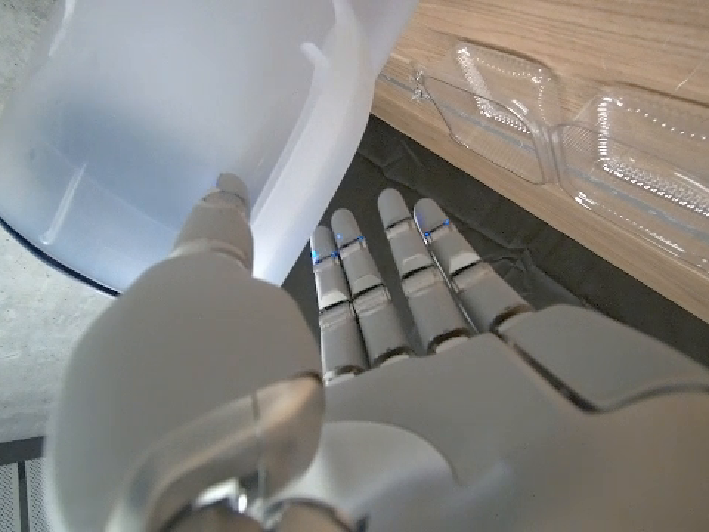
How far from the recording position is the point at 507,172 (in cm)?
53.4

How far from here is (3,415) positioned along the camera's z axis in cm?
106.5

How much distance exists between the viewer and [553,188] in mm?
470

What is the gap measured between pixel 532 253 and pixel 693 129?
42.5 cm

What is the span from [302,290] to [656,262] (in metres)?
0.77

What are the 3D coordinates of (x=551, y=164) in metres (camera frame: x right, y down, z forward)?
(0.210, -0.099, 0.356)

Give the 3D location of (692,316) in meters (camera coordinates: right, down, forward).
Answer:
(0.499, 0.070, 0.492)

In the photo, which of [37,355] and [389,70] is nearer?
[389,70]

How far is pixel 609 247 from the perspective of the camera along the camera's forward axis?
506 millimetres

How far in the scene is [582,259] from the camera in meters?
0.58

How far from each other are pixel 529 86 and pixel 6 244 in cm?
116.3

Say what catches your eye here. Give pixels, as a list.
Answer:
- clear tray [624, 148]
- pitcher [179, 120]

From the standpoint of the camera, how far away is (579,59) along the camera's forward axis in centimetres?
23.9

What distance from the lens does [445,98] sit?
45.1 centimetres

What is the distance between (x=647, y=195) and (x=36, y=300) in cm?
135.8

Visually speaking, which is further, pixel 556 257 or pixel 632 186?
pixel 556 257

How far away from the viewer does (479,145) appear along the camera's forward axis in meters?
0.45

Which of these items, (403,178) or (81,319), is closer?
(403,178)
